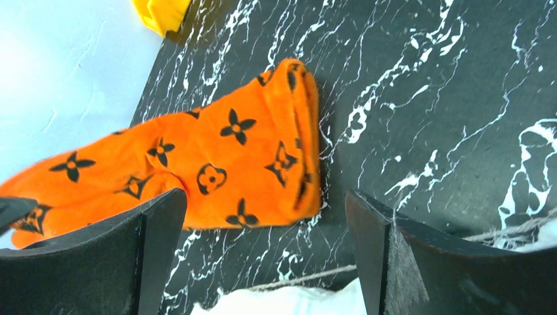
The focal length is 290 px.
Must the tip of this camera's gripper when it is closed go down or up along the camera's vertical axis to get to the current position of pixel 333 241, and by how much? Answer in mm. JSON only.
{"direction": "down", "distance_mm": 73}

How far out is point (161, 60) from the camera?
0.66 meters

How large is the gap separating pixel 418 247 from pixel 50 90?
30.92 inches

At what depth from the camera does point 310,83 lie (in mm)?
350

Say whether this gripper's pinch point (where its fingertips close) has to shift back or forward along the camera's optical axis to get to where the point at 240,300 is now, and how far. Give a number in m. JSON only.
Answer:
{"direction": "forward", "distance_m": 0.111}

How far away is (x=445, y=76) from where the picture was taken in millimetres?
278

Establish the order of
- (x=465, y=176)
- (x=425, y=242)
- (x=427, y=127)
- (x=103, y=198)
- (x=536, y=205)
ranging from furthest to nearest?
1. (x=103, y=198)
2. (x=427, y=127)
3. (x=465, y=176)
4. (x=536, y=205)
5. (x=425, y=242)

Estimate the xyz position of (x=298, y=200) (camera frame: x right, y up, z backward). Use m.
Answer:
(0.022, -0.045, -0.321)

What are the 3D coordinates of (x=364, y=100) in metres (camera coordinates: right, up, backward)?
(0.098, 0.069, -0.327)

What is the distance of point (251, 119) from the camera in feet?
1.20

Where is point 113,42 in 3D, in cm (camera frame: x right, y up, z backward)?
(-38.5, 27.4, -65.7)

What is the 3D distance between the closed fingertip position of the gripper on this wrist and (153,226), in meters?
0.06

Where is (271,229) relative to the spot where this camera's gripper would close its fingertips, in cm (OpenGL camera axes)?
(-0.2, -7.4, -22.8)

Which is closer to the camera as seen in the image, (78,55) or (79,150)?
(79,150)

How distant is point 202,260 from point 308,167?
0.25m

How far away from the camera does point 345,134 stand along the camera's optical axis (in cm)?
33.5

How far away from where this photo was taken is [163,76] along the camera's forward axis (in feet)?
2.11

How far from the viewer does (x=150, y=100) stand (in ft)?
2.17

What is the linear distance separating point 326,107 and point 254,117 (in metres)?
0.09

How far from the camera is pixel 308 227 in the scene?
342 millimetres

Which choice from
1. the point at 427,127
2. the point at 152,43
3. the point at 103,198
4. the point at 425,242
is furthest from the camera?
the point at 152,43

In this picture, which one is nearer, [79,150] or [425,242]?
[425,242]

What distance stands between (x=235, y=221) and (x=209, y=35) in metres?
0.38

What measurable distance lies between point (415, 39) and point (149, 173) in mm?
382

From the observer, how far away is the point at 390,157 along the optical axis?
29.7 cm

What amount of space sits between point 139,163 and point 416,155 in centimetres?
36.4
